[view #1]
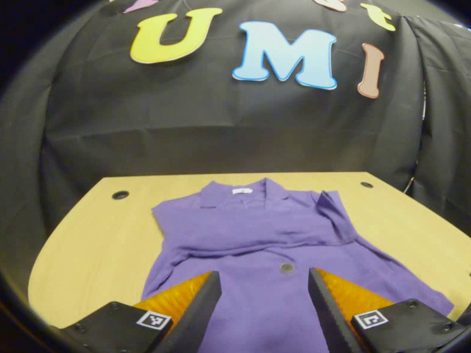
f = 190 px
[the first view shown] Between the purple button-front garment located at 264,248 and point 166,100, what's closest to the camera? purple button-front garment located at 264,248
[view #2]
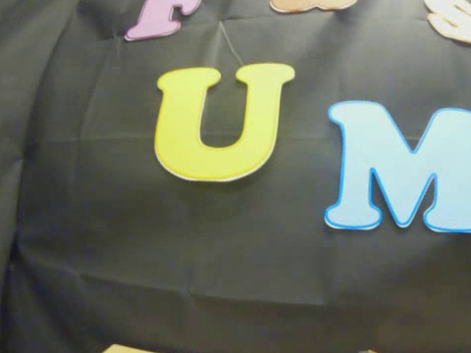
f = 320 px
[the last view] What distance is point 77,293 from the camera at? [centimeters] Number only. 76.1
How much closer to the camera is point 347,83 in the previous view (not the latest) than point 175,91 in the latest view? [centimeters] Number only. 24.0
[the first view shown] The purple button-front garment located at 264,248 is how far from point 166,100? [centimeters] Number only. 62.6
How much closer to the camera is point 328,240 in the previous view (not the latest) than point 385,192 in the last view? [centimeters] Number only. 31.3
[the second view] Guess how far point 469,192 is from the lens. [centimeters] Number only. 56.8
